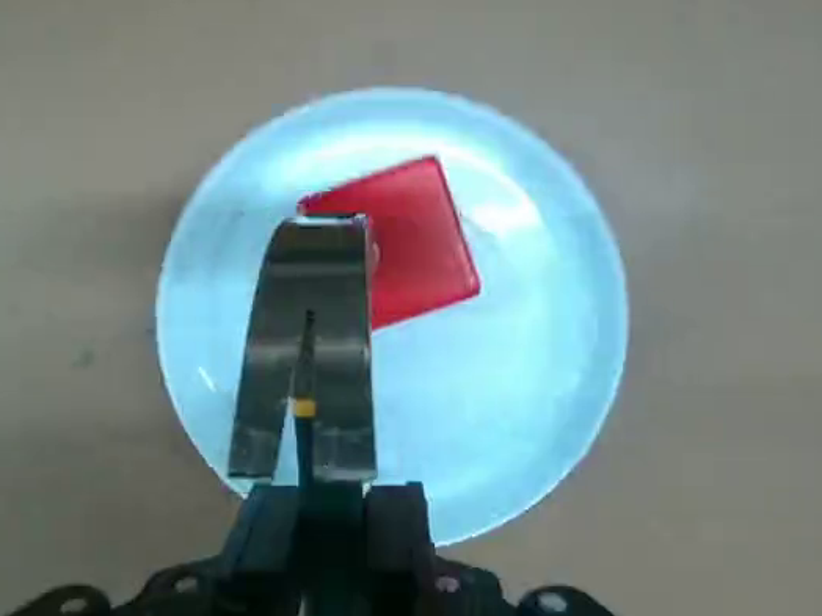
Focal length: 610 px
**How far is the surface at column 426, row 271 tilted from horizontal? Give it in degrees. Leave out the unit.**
2

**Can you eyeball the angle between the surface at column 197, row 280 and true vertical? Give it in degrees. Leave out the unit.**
67

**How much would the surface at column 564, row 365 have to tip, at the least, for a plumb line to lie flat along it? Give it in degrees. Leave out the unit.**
76

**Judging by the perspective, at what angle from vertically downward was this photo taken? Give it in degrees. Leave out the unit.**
8

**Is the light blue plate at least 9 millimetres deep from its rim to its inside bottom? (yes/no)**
yes

